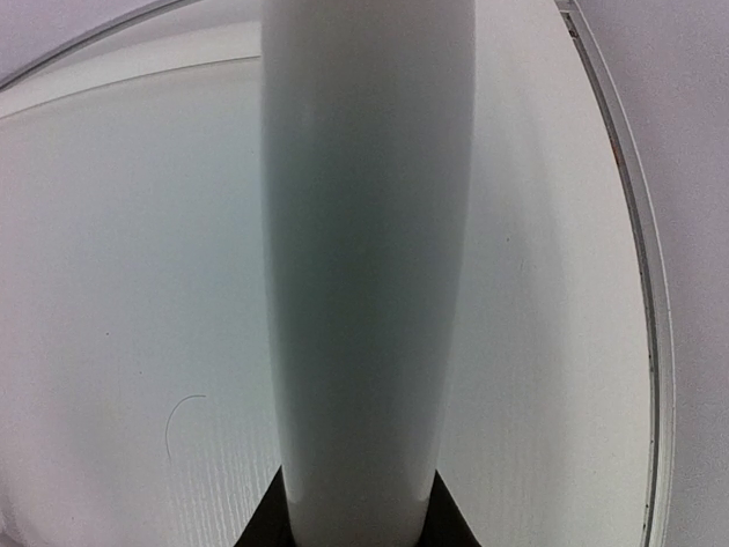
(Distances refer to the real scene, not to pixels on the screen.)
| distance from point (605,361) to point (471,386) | 2.9 in. |
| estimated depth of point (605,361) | 6.9 in. |
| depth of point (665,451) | 6.4 in. |
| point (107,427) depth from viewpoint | 7.8 in. |
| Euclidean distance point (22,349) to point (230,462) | 7.5 in. |
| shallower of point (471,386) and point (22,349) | Point (471,386). |
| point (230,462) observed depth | 7.4 in. |
